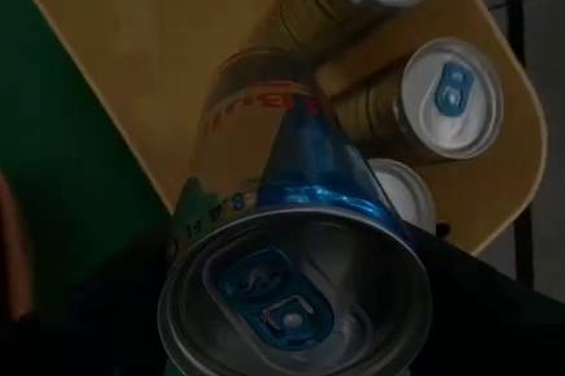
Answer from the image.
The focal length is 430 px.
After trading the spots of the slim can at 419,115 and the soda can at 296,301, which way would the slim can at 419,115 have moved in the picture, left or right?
left
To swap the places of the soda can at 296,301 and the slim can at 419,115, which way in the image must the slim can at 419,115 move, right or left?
left
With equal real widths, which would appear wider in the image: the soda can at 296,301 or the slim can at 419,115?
the soda can
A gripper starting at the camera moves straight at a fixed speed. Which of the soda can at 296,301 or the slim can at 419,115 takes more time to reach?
the slim can
